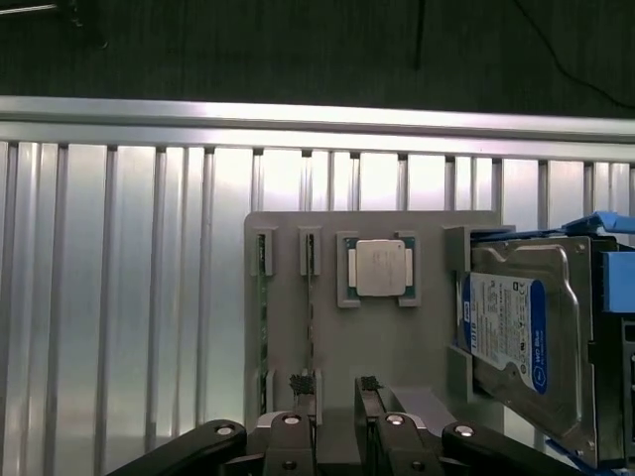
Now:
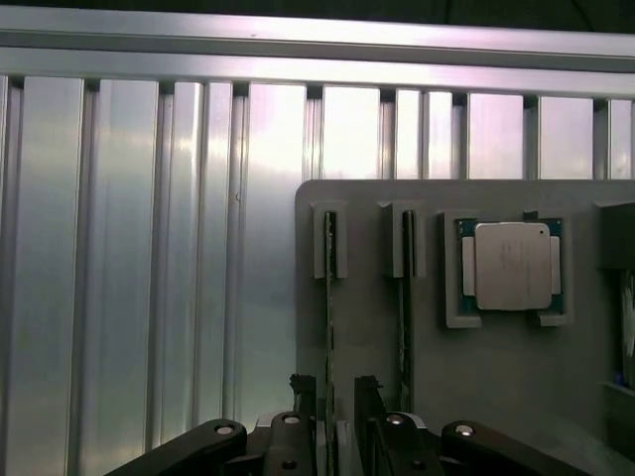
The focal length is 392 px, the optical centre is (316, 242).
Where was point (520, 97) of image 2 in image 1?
[395, 155]
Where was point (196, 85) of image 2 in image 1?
[180, 149]
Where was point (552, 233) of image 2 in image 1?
[407, 247]
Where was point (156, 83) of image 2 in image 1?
[153, 148]
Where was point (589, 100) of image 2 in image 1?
[442, 156]
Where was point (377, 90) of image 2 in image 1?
[299, 151]
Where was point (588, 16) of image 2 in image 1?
[550, 39]
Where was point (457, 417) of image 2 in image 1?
[348, 366]
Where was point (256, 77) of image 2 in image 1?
[219, 143]
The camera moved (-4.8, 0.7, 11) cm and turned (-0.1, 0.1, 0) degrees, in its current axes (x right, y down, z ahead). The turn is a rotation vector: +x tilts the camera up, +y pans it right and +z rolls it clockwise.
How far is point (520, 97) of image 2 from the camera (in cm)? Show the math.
Same point in image 1: (395, 155)
Lens distortion: small
With the camera's turn undone = (395, 155) rotated by (0.1, -0.1, 0) degrees = (394, 154)
Shift in x = 394 − 520 = -126 px
Pixels from centre = 394 − 316 = 78 px
Depth = (focal length × move right − pixels from centre × move ahead) ÷ shift = (392 × (-4.8) − 78 × 11) ÷ (-126) = (-1881.6 − 858) ÷ (-126) = -2739.6 ÷ (-126) = 21.7 cm
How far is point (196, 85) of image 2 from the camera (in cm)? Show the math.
Same point in image 1: (180, 149)
Lens distortion: small
With the camera's turn undone = (180, 149) rotated by (0.1, -0.1, 0) degrees = (179, 148)
Shift in y = 148 − 85 = 63 px
Pixels from centre = 148 − 242 = -94 px
Depth = (focal length × move down − pixels from centre × move ahead) ÷ shift = (392 × 0.7 − (-94) × 11) ÷ 63 = (274.4 − (-1034)) ÷ 63 = 1308.4 ÷ 63 = 20.8 cm
